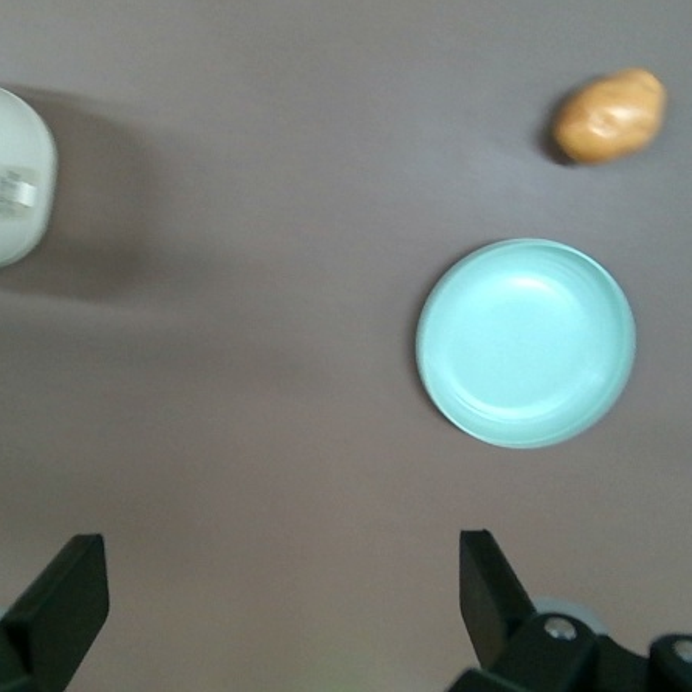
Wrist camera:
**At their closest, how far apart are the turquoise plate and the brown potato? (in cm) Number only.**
7.2

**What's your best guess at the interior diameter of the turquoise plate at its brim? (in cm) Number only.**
18.4

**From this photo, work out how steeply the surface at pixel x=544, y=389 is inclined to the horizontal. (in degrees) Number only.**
1

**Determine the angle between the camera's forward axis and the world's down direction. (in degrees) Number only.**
14

